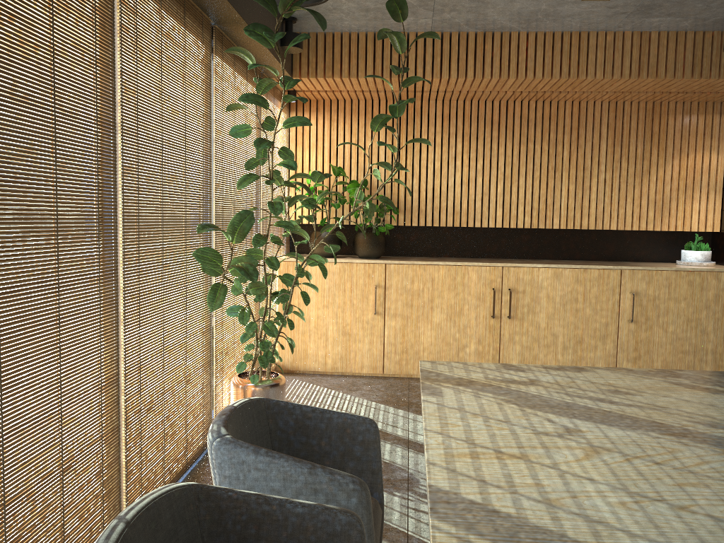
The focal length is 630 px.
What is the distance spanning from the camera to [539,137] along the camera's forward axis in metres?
7.07

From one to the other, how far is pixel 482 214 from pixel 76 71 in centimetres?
524

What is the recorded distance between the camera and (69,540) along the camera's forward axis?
2697 mm

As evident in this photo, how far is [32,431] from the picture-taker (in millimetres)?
2411

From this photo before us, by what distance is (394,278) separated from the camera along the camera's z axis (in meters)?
6.71

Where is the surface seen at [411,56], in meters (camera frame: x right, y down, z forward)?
(0.48, -2.05, 5.99)

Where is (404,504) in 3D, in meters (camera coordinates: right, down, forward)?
(0.25, 1.40, 3.77)

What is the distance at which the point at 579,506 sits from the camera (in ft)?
5.69

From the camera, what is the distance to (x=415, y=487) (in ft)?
13.2

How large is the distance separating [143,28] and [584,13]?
3.78 metres

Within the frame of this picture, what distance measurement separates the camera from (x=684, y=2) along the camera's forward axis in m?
5.05

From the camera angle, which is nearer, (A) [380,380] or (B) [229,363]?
(B) [229,363]

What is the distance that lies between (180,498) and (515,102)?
248 inches

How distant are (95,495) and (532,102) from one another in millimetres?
5970

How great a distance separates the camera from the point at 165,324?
3710mm

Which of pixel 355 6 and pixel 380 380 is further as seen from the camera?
pixel 380 380

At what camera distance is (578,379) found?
314 centimetres

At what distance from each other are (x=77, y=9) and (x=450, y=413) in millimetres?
2300

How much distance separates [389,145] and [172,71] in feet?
5.00

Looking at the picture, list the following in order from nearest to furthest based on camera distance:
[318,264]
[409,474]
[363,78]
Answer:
[409,474], [318,264], [363,78]

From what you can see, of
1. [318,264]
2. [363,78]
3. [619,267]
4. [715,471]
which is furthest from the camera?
[619,267]

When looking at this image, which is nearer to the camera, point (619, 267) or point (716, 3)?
point (716, 3)

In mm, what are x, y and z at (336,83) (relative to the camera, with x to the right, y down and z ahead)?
(-253, -1892, 6320)
